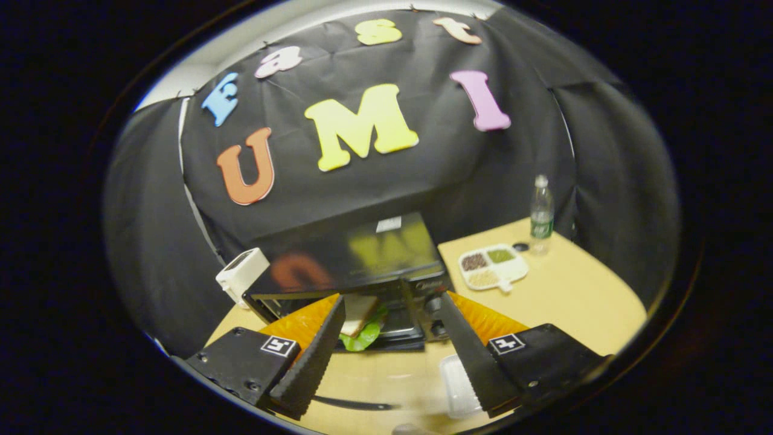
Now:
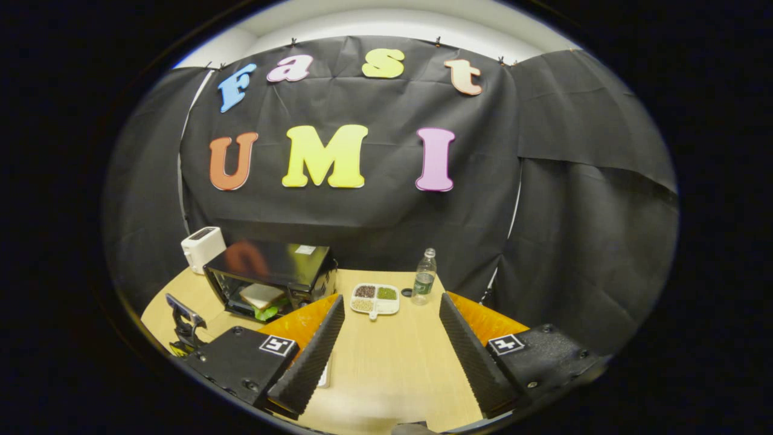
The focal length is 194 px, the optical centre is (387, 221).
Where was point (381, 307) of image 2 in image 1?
[505, 273]
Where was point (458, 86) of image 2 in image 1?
[460, 38]
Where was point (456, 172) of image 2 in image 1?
[505, 108]
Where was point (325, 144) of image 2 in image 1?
[355, 111]
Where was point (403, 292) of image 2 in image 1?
[516, 248]
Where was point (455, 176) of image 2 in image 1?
[507, 111]
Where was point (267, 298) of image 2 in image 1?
[358, 315]
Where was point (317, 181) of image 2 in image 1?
[363, 152]
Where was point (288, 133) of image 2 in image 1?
[307, 114]
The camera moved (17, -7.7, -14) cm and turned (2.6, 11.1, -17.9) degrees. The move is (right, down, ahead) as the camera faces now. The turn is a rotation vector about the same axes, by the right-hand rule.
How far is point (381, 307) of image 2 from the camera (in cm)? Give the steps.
In image 1: (505, 273)
Lens distortion: too large to triangulate
Depth ~ 55.0 cm
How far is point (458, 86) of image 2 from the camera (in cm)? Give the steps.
In image 1: (460, 38)
Lens distortion: too large to triangulate
Depth ~ 63.9 cm
